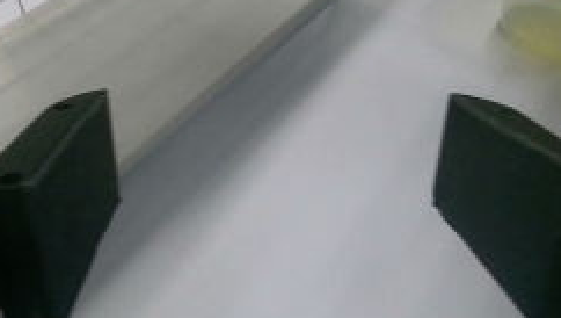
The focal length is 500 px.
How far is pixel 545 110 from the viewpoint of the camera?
1.145ft

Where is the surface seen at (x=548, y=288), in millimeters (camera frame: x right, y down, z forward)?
(42, 21, 84)

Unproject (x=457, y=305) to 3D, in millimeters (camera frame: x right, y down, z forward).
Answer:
(87, 72, 257)

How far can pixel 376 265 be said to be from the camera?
26.6 cm

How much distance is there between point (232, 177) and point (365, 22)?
18.0 cm

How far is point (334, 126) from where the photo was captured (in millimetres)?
324

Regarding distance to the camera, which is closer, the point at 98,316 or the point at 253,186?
the point at 98,316

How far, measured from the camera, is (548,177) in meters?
0.08

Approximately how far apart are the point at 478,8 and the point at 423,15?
0.162 feet

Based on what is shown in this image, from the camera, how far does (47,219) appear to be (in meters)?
0.07

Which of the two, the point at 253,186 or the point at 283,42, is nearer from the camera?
the point at 253,186

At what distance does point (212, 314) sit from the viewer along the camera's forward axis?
9.52 inches

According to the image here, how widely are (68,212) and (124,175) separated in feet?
0.70

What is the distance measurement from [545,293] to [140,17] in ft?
1.08

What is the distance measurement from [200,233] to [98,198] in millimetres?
177

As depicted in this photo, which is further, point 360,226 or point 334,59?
point 334,59

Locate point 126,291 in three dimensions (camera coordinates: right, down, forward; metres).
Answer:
(-0.076, 0.065, 0.245)

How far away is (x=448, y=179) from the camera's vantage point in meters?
0.11

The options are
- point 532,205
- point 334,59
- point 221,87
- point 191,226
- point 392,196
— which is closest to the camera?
point 532,205

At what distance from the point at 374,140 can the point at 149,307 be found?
0.17m

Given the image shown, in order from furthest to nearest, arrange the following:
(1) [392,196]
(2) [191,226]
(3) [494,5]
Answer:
(3) [494,5] → (1) [392,196] → (2) [191,226]

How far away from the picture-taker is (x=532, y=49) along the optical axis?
38.5cm

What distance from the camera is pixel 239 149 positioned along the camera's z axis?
306 millimetres
